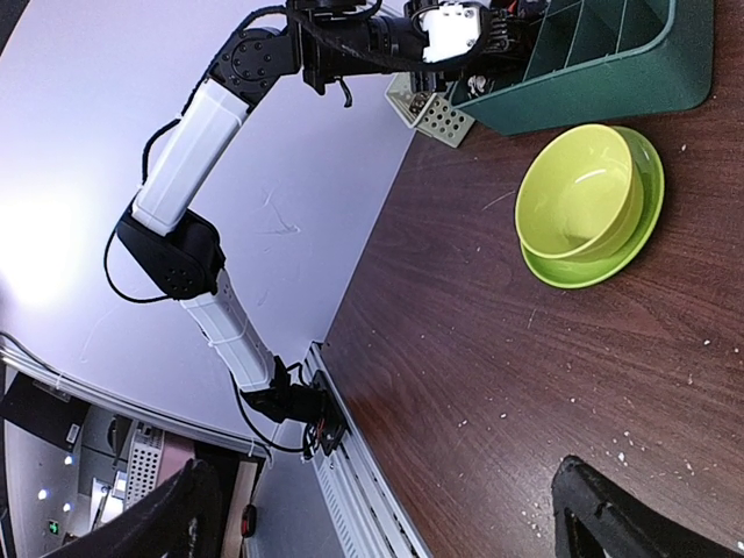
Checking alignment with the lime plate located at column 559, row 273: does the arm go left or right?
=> Right
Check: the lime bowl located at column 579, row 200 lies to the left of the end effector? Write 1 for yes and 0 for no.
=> 0
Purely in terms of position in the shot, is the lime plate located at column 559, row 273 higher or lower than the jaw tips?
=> Higher
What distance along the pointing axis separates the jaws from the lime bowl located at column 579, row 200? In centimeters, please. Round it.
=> 24 cm
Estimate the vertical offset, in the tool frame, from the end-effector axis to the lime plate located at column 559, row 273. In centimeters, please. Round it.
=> Down 3 cm
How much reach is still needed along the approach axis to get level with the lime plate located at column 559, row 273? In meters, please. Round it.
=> 0.21 m
